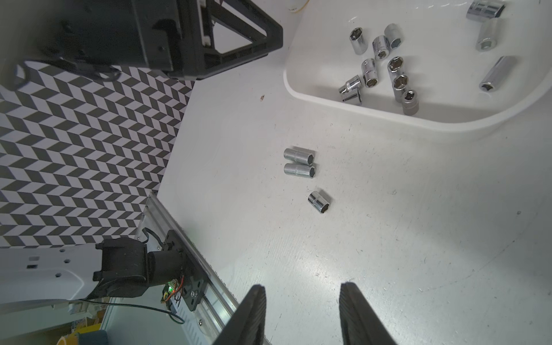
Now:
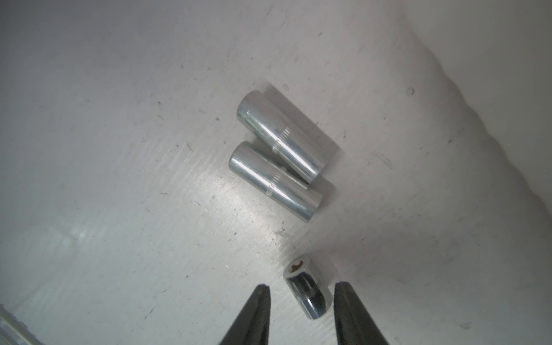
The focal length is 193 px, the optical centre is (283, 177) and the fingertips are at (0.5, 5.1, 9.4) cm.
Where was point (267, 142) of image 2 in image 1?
[293, 159]
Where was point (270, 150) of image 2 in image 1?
[295, 161]
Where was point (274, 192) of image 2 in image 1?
[298, 173]
